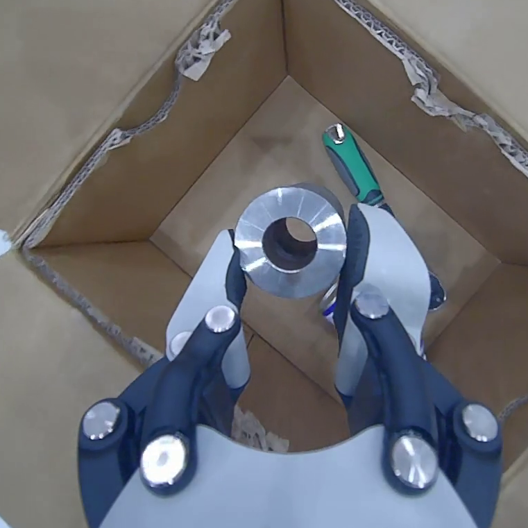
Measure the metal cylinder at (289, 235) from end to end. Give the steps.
Real span ~ 3.6 cm
Opposite edges: (281, 187), (300, 297)
Apparent span = sqrt((300 - 281)**2 + (297 - 187)**2) = 112 px
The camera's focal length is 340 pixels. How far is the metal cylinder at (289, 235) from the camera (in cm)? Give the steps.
Distance from the camera = focal length * real span / apparent span = 340 * 3.6 / 112 = 10.9 cm
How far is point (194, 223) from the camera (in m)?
0.33
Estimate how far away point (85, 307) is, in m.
0.19
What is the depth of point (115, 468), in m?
0.06
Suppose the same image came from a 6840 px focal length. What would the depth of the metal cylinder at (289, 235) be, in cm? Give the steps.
Distance from the camera = focal length * real span / apparent span = 6840 * 3.6 / 112 = 219.9 cm
